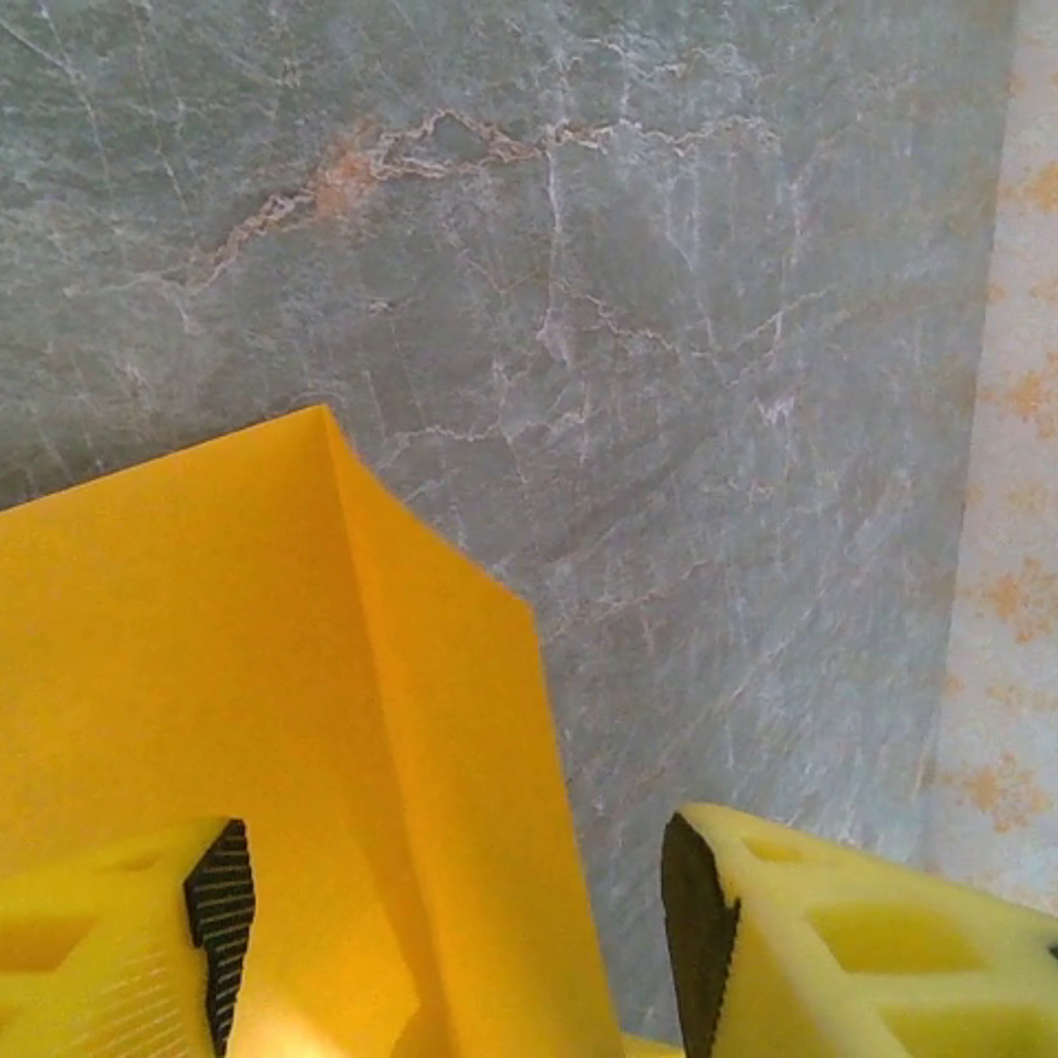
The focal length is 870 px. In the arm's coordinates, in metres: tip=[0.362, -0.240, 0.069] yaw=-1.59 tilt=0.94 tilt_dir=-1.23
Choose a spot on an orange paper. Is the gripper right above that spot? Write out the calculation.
Orange paper: pixel (76, 684)
Spot straight below the gripper: (178, 741)
Gap right in the image ≈ -0.014 m
Gap up in the image ≈ 0.013 m
Image right, in the arm's axes = (cos(yaw), sin(yaw)) = (cos(-1.59), sin(-1.59)) = (-0.019, -1.000)
Image up, in the arm's axes = (-sin(yaw), cos(yaw)) = (1.000, -0.019)
Move = gap right · image right + gap up · image up = -0.014 · (-0.019, -1.000) + 0.013 · (1.000, -0.019) = (0.013, 0.014) m
Goal = tip + move = (0.362, -0.240) + (0.013, 0.014) = (0.375, -0.226) m
Length of the move = √(0.013² + 0.014²) = 0.019 m
Lined up (within 0.02 m)? 0.019 < 0.02, so yes
